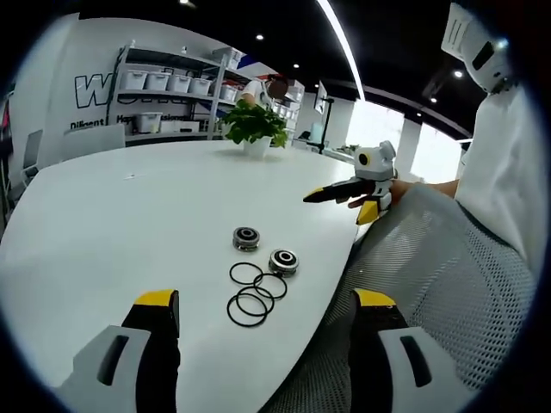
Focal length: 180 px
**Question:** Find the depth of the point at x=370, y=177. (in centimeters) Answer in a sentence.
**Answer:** From where the picture was taken, the point at x=370, y=177 is about 30.8 cm away.

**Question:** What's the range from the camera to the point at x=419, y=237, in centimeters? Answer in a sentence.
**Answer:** Along the camera's viewing axis, the point at x=419, y=237 is 18.9 cm out.

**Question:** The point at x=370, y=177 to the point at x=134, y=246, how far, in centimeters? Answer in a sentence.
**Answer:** The distance of the point at x=370, y=177 from the point at x=134, y=246 is about 42.0 cm.

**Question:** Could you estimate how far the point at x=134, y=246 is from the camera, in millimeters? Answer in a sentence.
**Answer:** The point at x=134, y=246 is at a depth of 211 mm.

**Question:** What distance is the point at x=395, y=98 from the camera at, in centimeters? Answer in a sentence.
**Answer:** The estimated depth of the point at x=395, y=98 from the camera is 349.3 cm.

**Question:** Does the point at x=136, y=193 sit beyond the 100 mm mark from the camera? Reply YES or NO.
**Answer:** YES.

